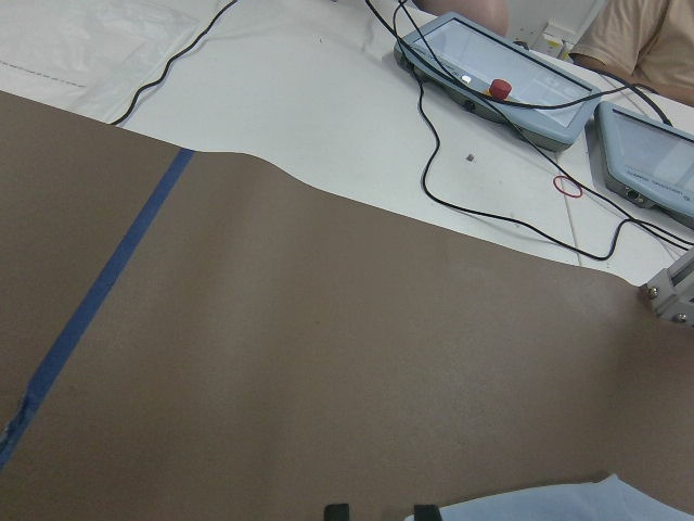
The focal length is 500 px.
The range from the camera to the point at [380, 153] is 0.616 meters.
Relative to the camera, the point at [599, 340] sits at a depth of 0.354 meters.
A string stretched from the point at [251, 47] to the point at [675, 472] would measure 0.665 meters.
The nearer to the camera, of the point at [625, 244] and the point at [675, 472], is the point at [675, 472].
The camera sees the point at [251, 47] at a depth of 0.694 meters.
